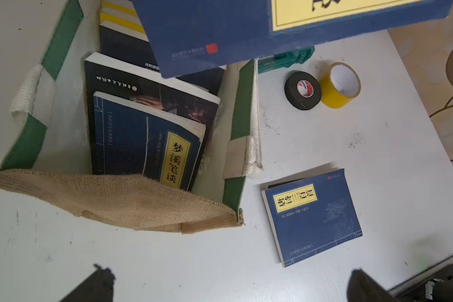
Projected onto the approach axis, the distance from the fingertips to the navy-blue paperback at (222, 3) comes to 97 millimetres.
The canvas bag at (113, 198) is positioned to the gripper's left.
For the TCP to aim directly at the navy-blue paperback at (222, 3), the required in-plane correction is 5 millimetres left and 96 millimetres up.
